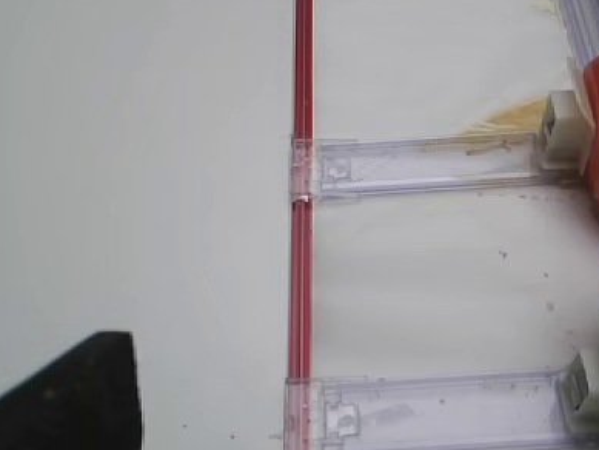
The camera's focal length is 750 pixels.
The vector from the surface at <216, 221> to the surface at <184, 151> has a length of 0.052 m.
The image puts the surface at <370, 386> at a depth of 0.340 m.
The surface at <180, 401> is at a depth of 0.349 m.
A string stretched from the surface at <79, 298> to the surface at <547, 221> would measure 0.235 m.
